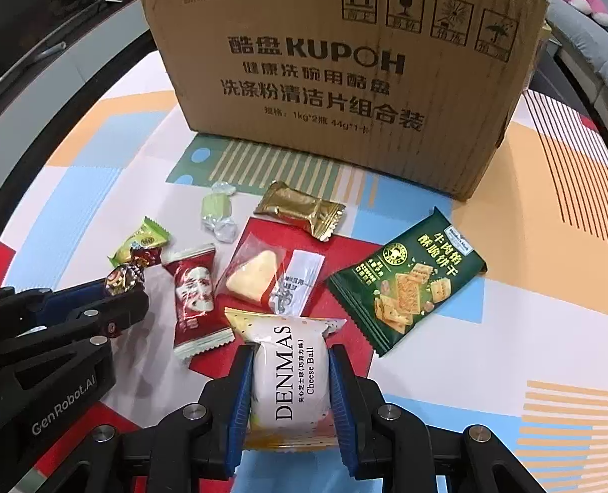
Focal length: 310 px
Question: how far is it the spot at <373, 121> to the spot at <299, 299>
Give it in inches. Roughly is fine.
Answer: 4 in.

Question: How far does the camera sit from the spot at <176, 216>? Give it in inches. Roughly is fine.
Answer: 8 in.

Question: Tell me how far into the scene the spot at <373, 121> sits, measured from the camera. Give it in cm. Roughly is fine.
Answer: 17 cm.

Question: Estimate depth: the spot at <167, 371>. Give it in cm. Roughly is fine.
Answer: 16 cm.

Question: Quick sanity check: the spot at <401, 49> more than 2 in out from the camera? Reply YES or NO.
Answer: YES.

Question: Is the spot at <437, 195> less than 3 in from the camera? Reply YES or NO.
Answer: NO.

